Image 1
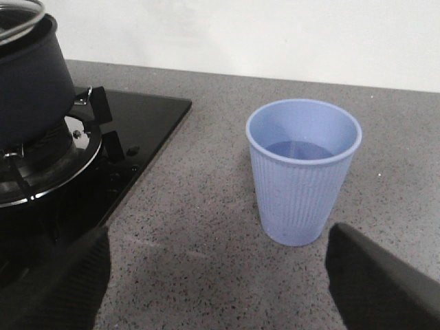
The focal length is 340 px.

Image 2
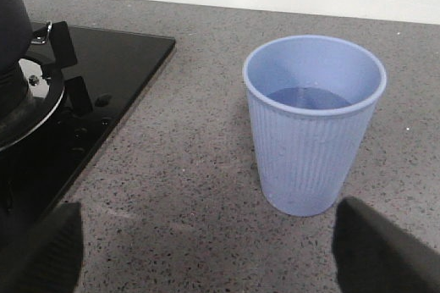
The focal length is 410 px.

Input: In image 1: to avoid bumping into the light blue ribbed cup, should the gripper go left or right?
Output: Left.
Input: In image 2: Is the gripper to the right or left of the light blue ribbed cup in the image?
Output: Left.
